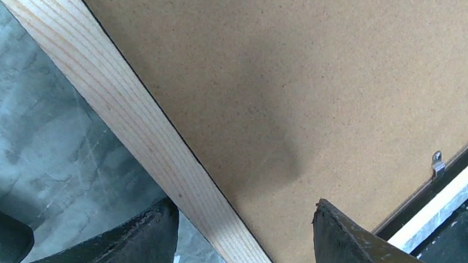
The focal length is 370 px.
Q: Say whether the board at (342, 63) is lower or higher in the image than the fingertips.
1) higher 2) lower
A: 1)
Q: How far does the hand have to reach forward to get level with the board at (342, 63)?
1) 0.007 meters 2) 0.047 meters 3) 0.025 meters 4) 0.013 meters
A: 2)
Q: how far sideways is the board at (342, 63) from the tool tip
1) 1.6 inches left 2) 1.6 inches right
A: 2)
